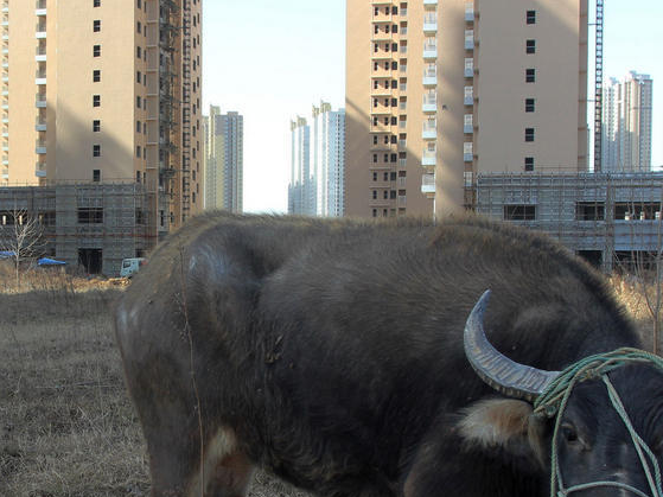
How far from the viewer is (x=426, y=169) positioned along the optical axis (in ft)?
217

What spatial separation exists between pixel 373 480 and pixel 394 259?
2.82ft

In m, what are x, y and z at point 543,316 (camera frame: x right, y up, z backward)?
(0.72, -0.24, -3.16)

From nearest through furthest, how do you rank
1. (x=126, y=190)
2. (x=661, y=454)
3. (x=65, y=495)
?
(x=661, y=454), (x=65, y=495), (x=126, y=190)

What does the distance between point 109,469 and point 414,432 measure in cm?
338

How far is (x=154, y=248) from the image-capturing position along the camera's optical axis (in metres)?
4.25

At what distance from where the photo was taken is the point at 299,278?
11.6ft

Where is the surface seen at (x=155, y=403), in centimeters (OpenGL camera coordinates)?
(-76, -67, -368)

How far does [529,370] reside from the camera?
282 cm

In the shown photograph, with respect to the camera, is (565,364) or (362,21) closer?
(565,364)

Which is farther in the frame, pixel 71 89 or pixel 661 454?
pixel 71 89

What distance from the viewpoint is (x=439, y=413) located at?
122 inches

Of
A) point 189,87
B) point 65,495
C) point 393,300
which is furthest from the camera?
point 189,87

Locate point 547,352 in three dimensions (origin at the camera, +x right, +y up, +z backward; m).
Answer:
(0.72, -0.36, -3.10)

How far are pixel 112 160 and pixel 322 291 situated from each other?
188 feet

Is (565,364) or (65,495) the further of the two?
(65,495)

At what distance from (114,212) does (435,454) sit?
178 ft

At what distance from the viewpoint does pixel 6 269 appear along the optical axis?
29.5 m

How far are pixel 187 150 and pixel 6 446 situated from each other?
69.9m

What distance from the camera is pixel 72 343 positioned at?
13.6 meters

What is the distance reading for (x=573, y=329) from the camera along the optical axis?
122 inches

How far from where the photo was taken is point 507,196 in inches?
1950

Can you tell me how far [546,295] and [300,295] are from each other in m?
0.90
